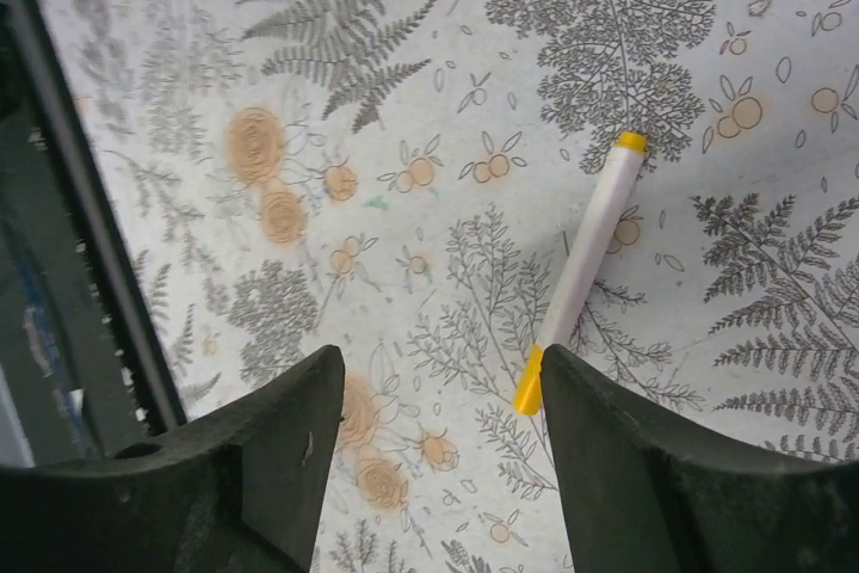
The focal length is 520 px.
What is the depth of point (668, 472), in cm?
6.3
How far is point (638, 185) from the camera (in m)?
0.21
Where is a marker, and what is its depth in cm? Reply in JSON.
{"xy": [626, 155], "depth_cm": 19.6}
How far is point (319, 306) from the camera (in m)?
0.27
